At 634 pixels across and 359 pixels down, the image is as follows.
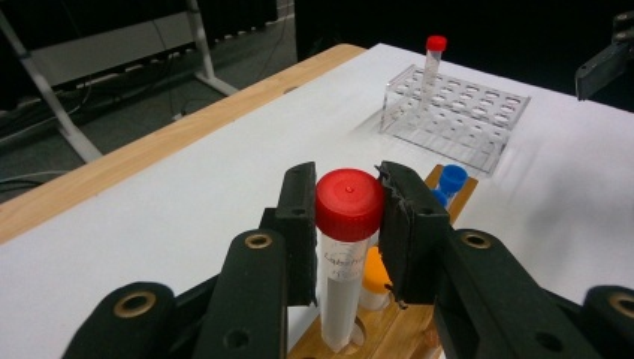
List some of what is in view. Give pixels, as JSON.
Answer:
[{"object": "red-capped tube", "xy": [346, 247]}]

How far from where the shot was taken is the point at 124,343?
0.157 ft

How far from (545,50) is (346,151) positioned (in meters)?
0.771

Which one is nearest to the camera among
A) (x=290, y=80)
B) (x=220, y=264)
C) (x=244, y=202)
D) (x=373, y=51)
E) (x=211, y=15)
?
(x=220, y=264)

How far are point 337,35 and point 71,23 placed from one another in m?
1.169

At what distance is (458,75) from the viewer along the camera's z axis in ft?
1.916

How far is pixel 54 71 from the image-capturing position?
54.26 inches

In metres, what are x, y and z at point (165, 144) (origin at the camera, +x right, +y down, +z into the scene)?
(-0.221, -0.052, 0.471)

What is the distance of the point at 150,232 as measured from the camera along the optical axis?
12.94 inches

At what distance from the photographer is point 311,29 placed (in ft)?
5.050

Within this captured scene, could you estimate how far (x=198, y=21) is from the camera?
164.7 cm

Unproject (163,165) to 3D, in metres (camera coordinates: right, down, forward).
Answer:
(-0.192, -0.018, 0.406)

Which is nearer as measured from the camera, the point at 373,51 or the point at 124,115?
the point at 373,51

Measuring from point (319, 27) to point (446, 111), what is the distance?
1314mm

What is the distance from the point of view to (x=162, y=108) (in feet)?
5.593

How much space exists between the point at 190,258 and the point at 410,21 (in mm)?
1146

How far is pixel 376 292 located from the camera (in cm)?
15.8

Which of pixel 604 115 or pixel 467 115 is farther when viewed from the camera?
pixel 604 115
